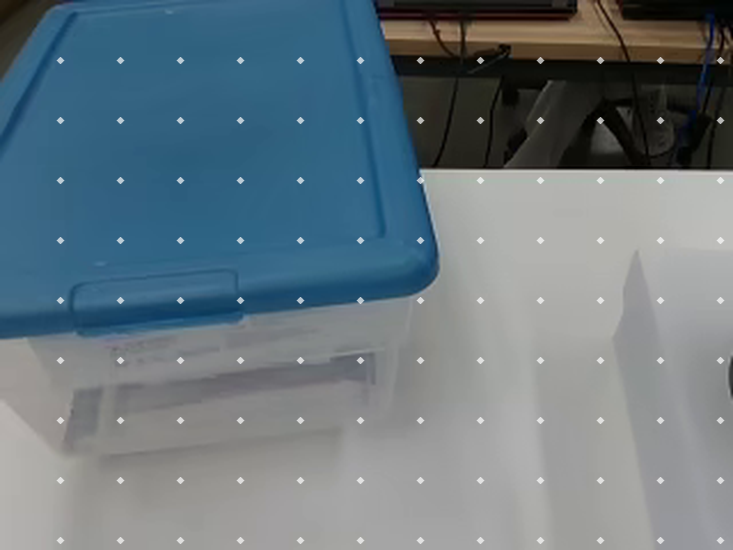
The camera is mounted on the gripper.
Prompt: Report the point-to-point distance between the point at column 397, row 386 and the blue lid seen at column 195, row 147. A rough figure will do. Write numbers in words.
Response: Twenty-five centimetres.

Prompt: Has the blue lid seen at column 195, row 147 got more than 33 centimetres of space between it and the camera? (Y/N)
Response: Y.

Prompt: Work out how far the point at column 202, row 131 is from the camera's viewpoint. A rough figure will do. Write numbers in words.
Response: Fifty-three centimetres.

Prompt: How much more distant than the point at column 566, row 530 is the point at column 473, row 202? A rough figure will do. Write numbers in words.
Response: Twenty-six centimetres.

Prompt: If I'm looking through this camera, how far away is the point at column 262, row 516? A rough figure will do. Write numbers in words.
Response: Forty-nine centimetres.

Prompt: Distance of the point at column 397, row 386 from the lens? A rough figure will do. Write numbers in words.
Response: Fifty-seven centimetres.

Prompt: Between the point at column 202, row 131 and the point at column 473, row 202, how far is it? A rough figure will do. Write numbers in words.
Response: Thirty-two centimetres.

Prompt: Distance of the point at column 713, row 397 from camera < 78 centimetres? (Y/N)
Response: Y.

